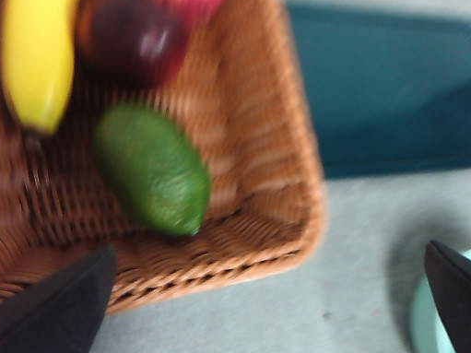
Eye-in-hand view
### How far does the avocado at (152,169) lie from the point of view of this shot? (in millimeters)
Depth: 231 mm.

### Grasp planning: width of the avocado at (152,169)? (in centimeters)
Maybe 5 cm.

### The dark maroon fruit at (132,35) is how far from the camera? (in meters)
About 0.24 m from the camera.

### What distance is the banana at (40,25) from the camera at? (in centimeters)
About 24 cm from the camera.

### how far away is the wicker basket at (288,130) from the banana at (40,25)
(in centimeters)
Somewhere around 15 cm.

